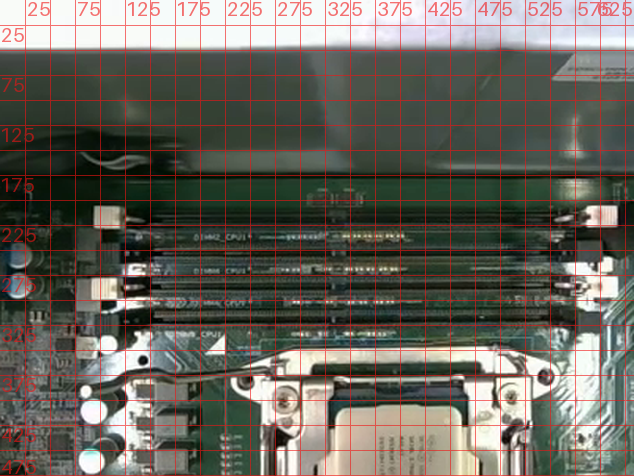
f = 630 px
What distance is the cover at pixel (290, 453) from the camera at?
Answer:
~18.7 cm
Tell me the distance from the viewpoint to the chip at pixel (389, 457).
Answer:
~18.4 cm
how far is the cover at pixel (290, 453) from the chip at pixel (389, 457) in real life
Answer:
~3.0 cm
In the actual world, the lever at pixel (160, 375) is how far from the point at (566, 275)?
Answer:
~12.8 cm
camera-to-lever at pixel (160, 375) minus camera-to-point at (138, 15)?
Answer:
~14.4 cm
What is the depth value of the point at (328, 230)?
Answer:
~19.5 cm
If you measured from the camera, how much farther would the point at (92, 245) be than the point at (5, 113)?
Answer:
~5.7 cm
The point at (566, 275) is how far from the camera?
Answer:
~18.5 cm
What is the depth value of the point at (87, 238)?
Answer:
~19.7 cm
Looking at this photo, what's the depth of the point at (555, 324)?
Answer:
~18.8 cm
